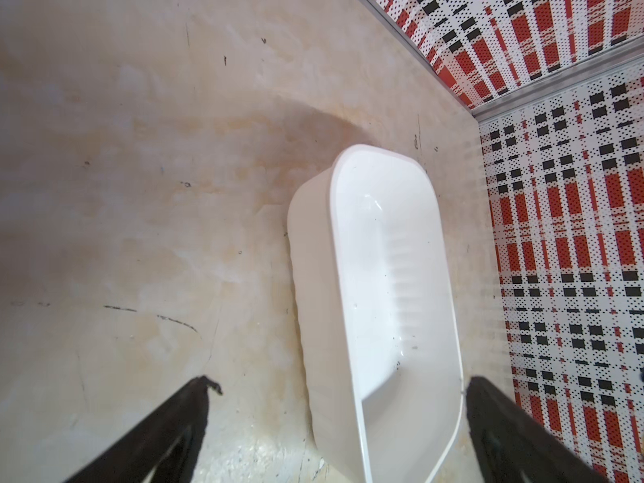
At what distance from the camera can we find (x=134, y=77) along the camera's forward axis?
0.167 meters

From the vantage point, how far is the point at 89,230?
14.2cm

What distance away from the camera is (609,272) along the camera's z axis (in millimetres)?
544

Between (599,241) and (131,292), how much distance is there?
0.810 meters

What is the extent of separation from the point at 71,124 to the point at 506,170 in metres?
0.827

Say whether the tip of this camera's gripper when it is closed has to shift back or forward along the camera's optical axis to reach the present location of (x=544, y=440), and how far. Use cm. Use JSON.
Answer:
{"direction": "back", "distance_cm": 3.3}

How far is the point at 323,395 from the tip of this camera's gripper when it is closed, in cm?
10.9

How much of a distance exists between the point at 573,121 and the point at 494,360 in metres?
0.540

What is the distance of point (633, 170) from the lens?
52.3 centimetres

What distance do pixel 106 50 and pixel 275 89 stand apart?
11.8 cm

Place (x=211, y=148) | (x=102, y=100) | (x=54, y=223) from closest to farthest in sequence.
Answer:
(x=54, y=223) → (x=102, y=100) → (x=211, y=148)

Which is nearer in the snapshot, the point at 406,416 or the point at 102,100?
the point at 102,100

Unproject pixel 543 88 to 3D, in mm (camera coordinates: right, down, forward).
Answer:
(532, -343, 620)

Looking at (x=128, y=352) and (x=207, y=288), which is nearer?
(x=128, y=352)

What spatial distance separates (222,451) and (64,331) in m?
0.107

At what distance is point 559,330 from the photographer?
599mm

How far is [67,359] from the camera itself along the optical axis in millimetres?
130

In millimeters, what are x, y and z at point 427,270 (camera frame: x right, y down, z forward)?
(113, 29, 284)

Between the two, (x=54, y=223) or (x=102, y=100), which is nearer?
(x=54, y=223)

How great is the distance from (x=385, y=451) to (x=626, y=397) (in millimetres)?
656

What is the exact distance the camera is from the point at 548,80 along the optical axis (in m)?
0.605

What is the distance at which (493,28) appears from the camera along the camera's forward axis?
47.4cm

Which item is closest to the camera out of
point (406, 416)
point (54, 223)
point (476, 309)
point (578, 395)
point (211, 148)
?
point (54, 223)

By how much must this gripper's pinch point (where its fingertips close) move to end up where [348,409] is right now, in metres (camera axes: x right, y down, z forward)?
(0.013, 0.048, 0.072)

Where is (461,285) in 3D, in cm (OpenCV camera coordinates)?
(24.4, 7.3, 46.4)

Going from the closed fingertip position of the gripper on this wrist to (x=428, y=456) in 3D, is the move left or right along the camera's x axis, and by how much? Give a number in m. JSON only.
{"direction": "right", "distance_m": 0.080}

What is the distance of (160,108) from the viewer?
0.174 m
